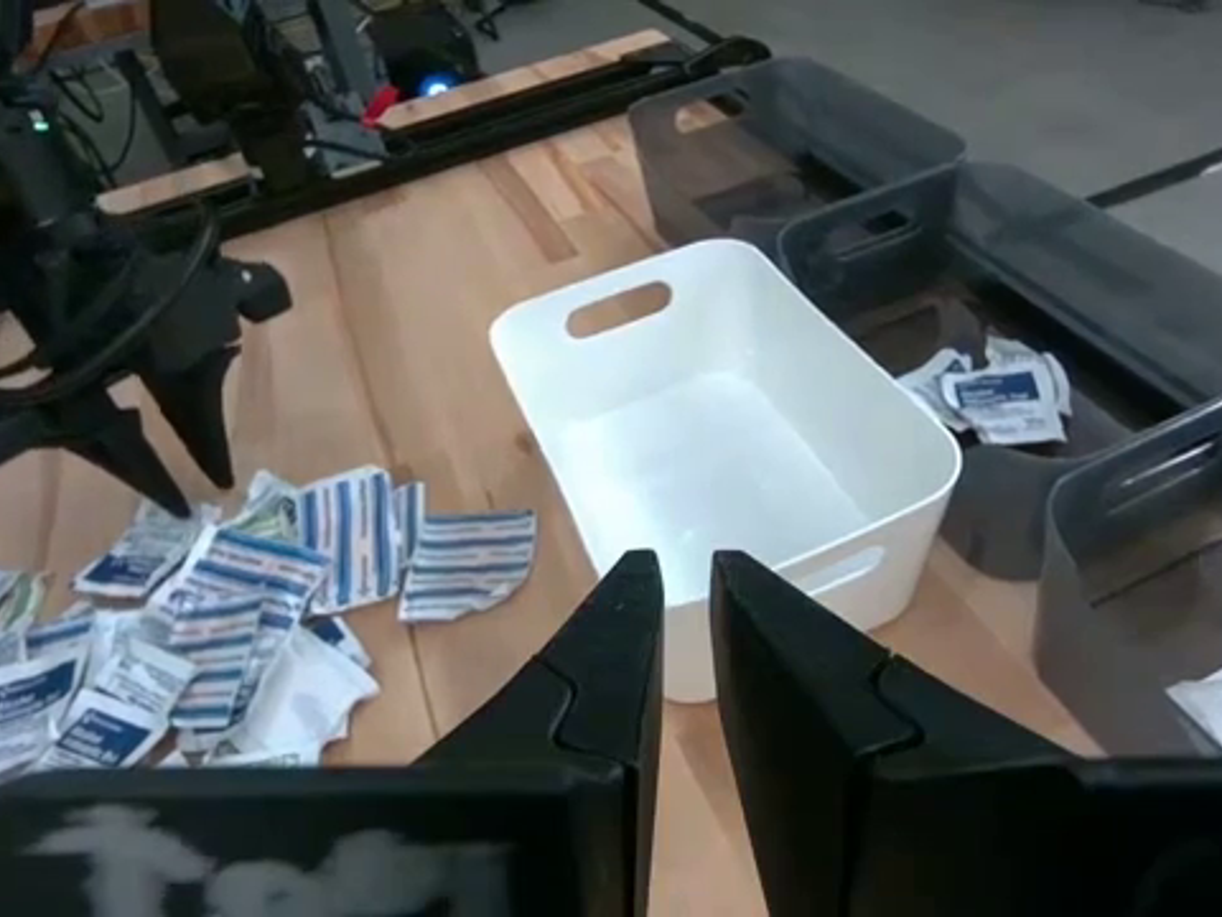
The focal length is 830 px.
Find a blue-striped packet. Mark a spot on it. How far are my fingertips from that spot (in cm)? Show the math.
Where the fingertips would meet: at (703, 596), depth ≈ 10.9 cm
Blue-striped packet: at (472, 559), depth ≈ 39.2 cm
Ahead = object depth - fingertip depth = 39.2 - 10.9 = 28.3 cm
Right of the fingertips ≈ -8.2 cm
Down from the fingertips ≈ 3.0 cm
Total distance = √(ahead² + right² + down²) = √(28.3² + (-8.2)² + 3.0²) = 29.6 cm
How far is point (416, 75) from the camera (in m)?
2.187
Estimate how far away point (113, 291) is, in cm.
36.6
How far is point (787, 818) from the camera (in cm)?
7.6
